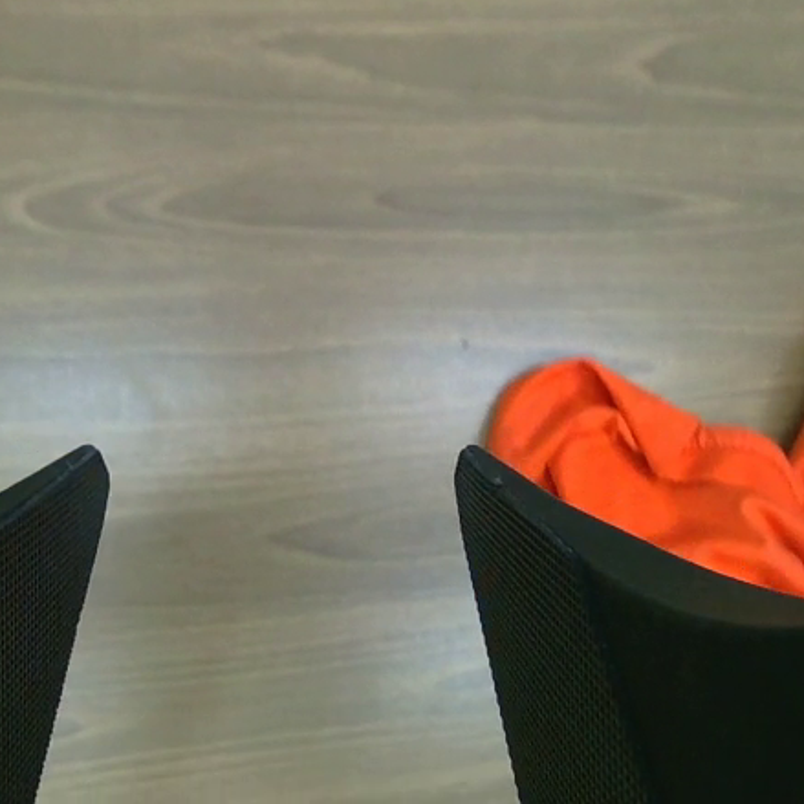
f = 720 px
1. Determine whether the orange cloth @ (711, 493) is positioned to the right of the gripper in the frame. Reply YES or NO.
YES.
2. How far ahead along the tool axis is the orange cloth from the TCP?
7.3 cm.
